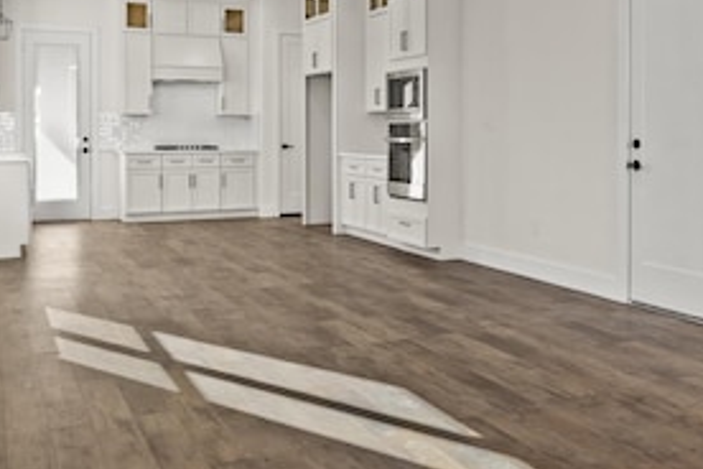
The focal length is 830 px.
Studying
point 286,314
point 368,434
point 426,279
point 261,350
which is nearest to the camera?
point 368,434

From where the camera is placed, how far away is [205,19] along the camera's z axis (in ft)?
33.6

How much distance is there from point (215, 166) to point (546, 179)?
5207 mm

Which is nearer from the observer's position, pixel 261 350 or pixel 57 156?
pixel 261 350

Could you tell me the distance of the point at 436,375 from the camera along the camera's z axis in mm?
3776

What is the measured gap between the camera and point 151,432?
3.13 meters

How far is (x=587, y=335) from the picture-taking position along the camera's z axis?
4.50 m

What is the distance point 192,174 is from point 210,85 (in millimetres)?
1309

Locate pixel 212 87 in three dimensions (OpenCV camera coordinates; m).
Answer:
(-1.77, -1.90, 10.62)

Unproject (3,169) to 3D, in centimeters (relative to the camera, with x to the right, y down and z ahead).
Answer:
(-285, -56, 697)

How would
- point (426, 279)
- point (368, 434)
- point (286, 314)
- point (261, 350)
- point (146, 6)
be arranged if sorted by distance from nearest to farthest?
point (368, 434) < point (261, 350) < point (286, 314) < point (426, 279) < point (146, 6)

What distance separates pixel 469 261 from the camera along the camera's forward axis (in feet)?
22.9

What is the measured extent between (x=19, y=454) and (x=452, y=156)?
4.75 meters

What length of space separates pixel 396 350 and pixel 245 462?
1.48 meters

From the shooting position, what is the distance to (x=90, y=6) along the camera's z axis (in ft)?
32.7

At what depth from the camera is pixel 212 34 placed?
10.3m

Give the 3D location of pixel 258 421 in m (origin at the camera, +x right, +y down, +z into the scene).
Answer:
(-0.34, 0.68, 3.22)

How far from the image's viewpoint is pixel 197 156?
396 inches

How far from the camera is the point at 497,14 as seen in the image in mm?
6424

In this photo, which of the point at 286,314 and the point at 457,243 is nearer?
the point at 286,314

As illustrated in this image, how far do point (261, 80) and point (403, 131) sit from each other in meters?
3.45

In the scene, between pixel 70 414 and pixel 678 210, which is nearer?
pixel 70 414

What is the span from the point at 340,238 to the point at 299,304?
10.8 feet
